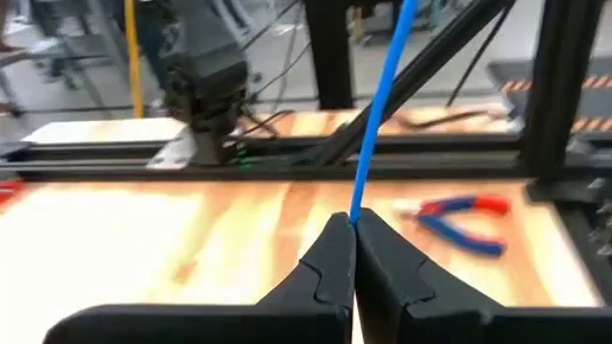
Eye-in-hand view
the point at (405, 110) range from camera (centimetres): 54
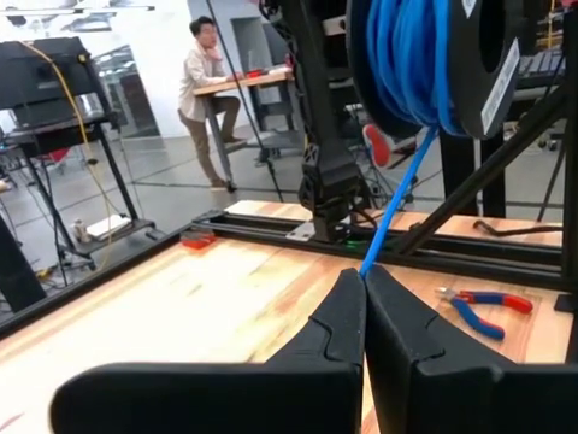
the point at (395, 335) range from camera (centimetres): 7
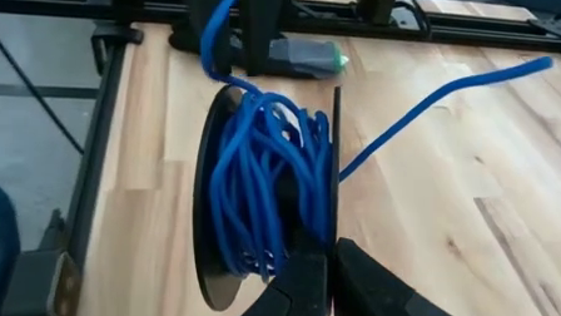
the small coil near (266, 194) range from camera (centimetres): 11
